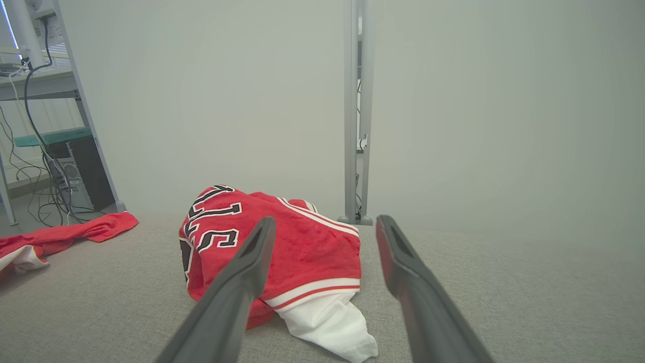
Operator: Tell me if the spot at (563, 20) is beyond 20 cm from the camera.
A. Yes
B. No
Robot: A
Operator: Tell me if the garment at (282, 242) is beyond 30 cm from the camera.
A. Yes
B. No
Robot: B
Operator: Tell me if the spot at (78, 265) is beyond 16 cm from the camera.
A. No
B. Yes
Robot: B
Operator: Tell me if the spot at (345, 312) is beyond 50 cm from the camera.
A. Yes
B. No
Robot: B
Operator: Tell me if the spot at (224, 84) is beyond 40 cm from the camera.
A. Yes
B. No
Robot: A
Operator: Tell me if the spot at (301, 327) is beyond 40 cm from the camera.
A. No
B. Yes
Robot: A
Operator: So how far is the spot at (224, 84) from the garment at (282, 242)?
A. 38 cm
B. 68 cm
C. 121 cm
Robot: B
